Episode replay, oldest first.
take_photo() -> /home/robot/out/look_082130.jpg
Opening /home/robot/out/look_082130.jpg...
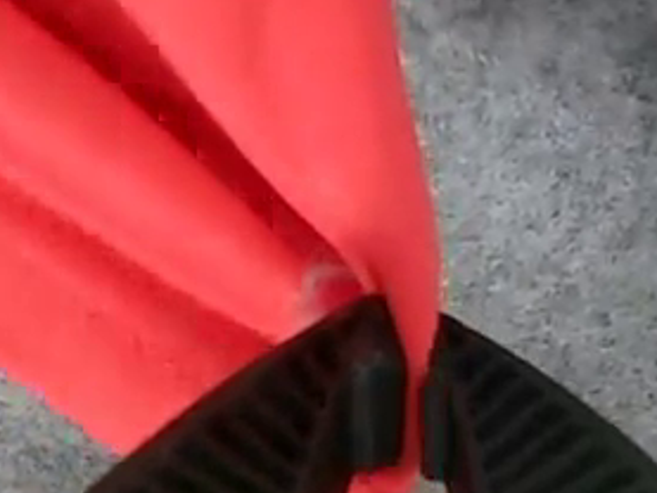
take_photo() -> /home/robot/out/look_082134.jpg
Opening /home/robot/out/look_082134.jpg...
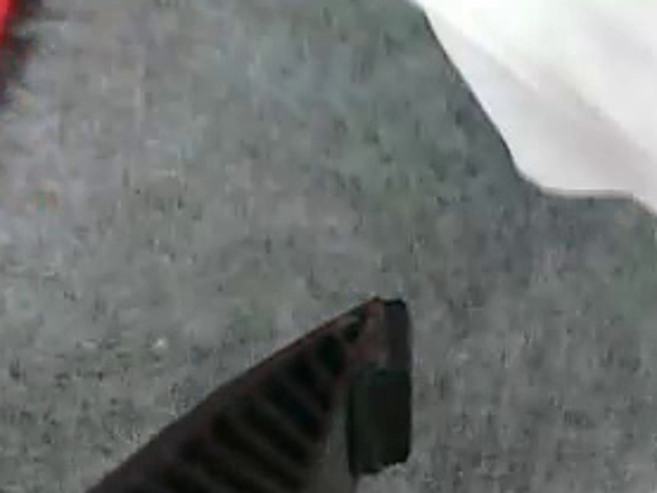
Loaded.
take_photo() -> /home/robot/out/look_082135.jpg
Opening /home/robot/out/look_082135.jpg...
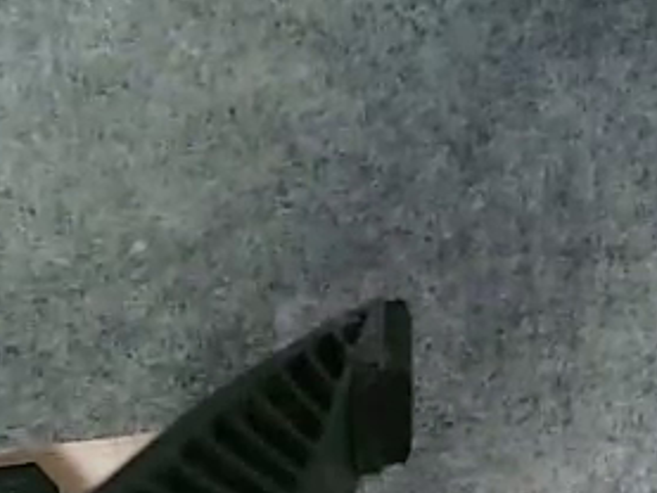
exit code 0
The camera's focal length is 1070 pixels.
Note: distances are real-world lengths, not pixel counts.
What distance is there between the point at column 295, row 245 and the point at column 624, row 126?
The estimated distance from the point at column 624, row 126 to the point at column 295, row 245 is 7.4 cm.
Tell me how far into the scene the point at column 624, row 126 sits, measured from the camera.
The point at column 624, row 126 lies at roughly 22.0 cm from the camera.
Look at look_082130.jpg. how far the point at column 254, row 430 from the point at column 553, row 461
The estimated distance from the point at column 553, row 461 to the point at column 254, row 430 is 3.0 cm.
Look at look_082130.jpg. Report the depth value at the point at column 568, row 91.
The z-distance from the camera to the point at column 568, row 91 is 18.7 cm.
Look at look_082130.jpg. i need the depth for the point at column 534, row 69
The point at column 534, row 69 is at a depth of 18.6 cm.
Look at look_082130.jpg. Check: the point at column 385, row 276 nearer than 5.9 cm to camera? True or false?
False
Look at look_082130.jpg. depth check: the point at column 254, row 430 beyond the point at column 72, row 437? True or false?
False
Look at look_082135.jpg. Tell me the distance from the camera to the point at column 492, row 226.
The distance between the lens and the point at column 492, row 226 is 22.7 cm.
